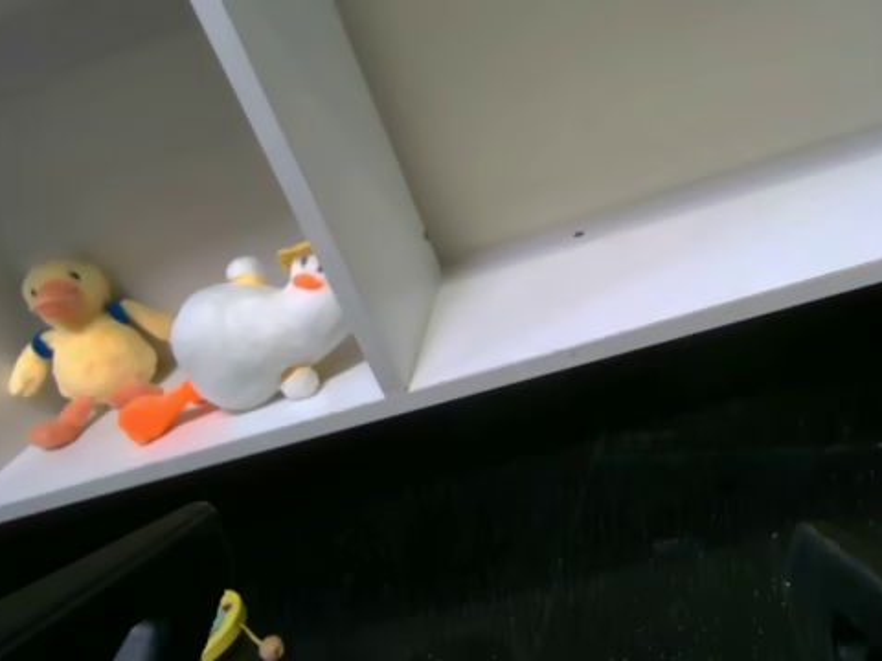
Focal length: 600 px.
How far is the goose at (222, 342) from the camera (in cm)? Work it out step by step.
Actual size ~ 7.2 cm
Endpoints: (207, 288), (242, 409)
Size in the image = sqrt((242 - 207)**2 + (409 - 288)**2) = 126 px
Distance from the camera = focal length * actual size / size in the image = 600 * 7.2 / 126 = 34.3 cm
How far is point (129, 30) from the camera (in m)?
0.370
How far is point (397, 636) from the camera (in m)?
0.280
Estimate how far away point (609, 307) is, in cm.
31.9
